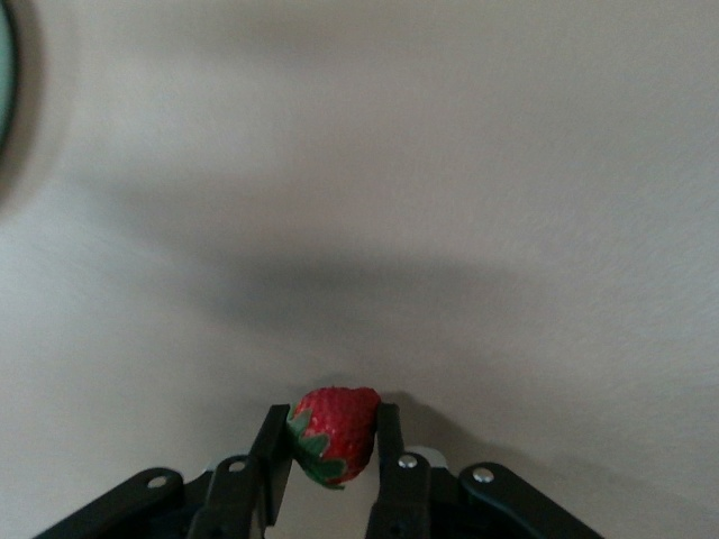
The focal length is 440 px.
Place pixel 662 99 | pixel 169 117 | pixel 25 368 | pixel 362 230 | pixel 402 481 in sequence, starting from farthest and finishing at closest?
pixel 25 368, pixel 169 117, pixel 362 230, pixel 662 99, pixel 402 481

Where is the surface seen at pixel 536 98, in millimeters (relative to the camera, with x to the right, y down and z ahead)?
(63, -63, 157)

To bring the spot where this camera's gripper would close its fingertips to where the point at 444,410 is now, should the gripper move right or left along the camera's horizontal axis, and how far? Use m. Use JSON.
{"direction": "right", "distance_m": 0.042}

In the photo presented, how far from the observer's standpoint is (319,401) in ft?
0.475

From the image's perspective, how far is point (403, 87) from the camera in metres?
0.177

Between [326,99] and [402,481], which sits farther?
[326,99]

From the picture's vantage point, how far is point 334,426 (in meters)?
0.139

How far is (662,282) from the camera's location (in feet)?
0.458

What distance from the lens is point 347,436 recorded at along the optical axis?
13.8 cm

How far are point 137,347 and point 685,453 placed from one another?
235 millimetres

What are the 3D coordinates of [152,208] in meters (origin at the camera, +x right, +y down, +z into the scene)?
(-0.109, -0.033, 0.224)

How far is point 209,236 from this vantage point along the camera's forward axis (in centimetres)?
21.0

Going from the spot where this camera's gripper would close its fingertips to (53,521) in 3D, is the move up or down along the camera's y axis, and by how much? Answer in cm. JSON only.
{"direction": "down", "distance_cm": 7.7}

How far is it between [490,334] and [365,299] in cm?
5.1

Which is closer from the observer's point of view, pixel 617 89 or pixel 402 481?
pixel 402 481

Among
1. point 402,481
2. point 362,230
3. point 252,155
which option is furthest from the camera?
point 252,155

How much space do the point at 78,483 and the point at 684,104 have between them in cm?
32.1

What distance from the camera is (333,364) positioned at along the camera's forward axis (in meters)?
0.183

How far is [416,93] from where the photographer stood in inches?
6.88

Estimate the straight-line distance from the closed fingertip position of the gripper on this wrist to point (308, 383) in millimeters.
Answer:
29

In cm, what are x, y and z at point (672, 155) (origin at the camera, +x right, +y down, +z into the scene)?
(10.1, -3.8, 14.0)

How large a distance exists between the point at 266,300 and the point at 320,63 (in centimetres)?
10.8

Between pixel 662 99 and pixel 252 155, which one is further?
pixel 252 155

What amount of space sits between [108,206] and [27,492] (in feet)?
0.554

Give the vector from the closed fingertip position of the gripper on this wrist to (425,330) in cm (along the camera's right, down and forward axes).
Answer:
(3.5, -3.7, 0.5)

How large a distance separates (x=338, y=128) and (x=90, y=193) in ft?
0.495

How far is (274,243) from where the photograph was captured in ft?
0.644
